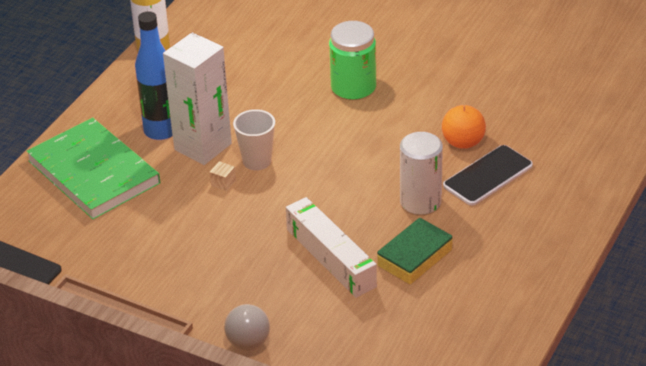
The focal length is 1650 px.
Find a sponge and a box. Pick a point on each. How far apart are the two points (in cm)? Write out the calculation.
Sponge: at (414, 250), depth ≈ 250.3 cm
Box: at (198, 97), depth ≈ 262.5 cm
Offset across the image ≈ 41.3 cm
Depth offset = 262.5 − 250.3 = 12.2 cm
Straight-line distance = √(offset across the image² + depth offset²) = √(41.3² + 12.2²) = 43.1 cm
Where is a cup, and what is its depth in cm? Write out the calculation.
Pixel: (255, 138)
Opposite edges: (254, 110), (254, 169)
Apparent size = 169 − 110 = 59 px
Actual size ≈ 9.7 cm
Depth = focal length × actual size / apparent size = 1650 × 9.7 / 59 = 271.3 cm
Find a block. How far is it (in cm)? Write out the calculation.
Pixel: (222, 176)
Opposite edges: (209, 171), (235, 180)
Apparent size = √((235 − 209)² + (180 − 171)²) = 28 px
Actual size ≈ 4.6 cm
Depth = focal length × actual size / apparent size = 1650 × 4.6 / 28 = 271.1 cm
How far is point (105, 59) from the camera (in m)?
4.428
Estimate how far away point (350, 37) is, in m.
2.774
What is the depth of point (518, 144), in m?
2.731
